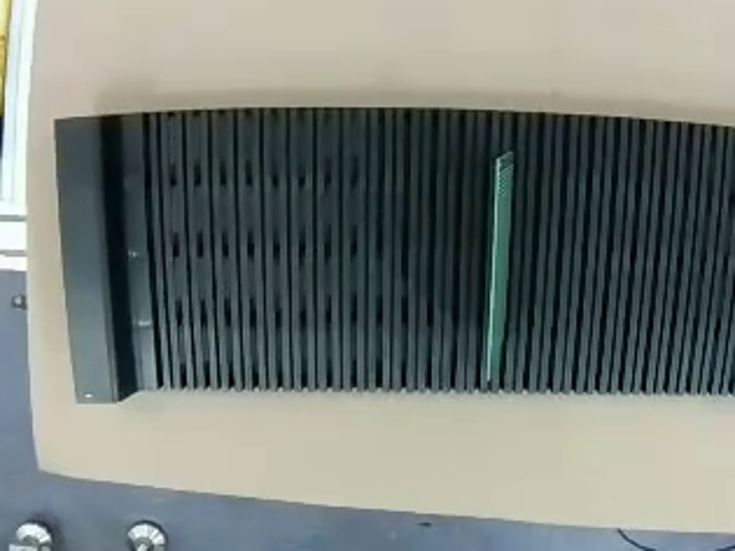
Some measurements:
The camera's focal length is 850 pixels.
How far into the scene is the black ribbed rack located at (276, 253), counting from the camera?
514 mm
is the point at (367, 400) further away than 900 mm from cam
no
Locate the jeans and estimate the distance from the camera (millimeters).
not in this picture
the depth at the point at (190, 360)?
527 mm
